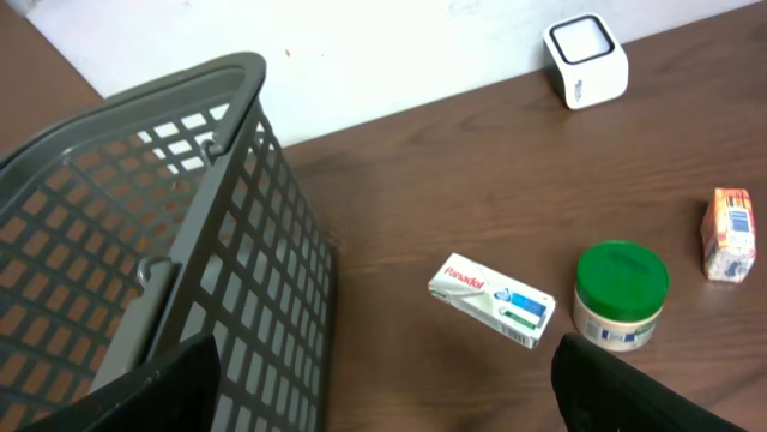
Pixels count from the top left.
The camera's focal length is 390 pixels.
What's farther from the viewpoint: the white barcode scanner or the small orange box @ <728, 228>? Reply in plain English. The white barcode scanner is the farther one.
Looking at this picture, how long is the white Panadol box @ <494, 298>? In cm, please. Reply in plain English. I'd say 12.1 centimetres.
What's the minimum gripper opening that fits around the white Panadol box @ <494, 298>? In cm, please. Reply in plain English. Close to 5.1 centimetres.
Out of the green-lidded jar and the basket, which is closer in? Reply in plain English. Looks like the green-lidded jar.
